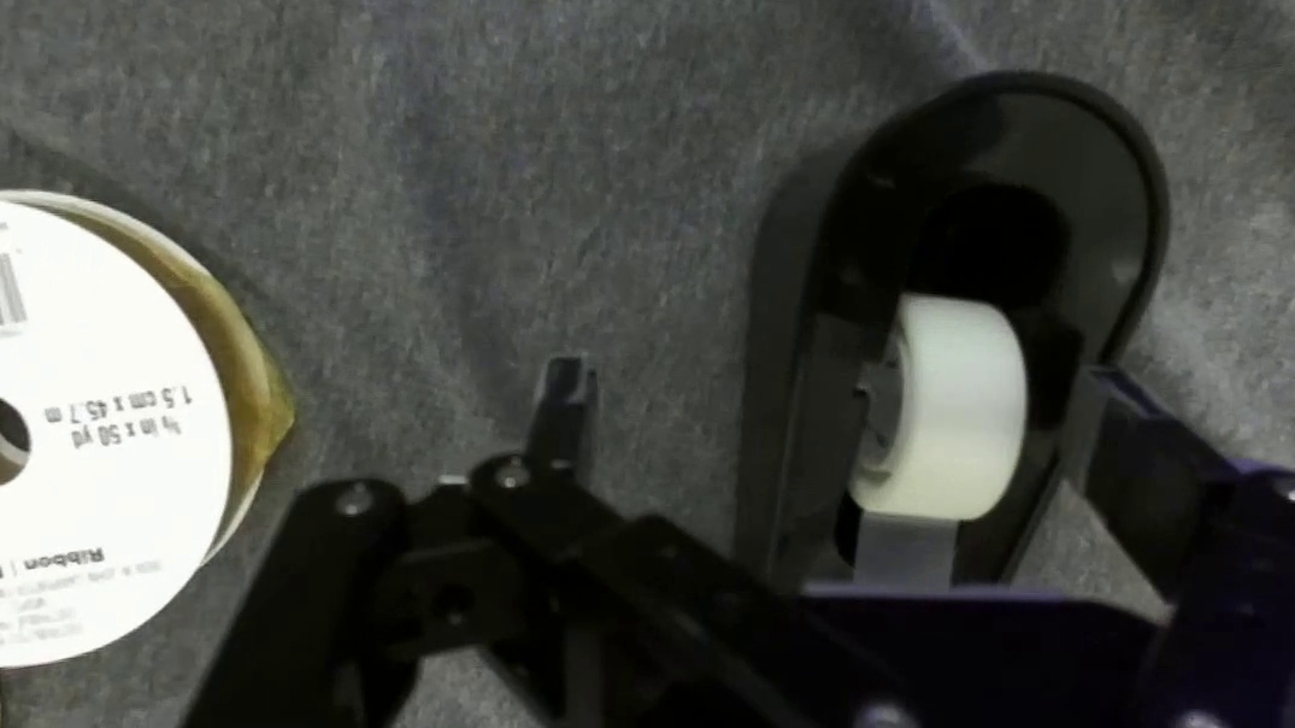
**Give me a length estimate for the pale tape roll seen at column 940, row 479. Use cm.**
4.0 cm

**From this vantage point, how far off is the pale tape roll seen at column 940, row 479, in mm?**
156 mm

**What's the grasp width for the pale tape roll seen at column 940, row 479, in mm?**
22 mm

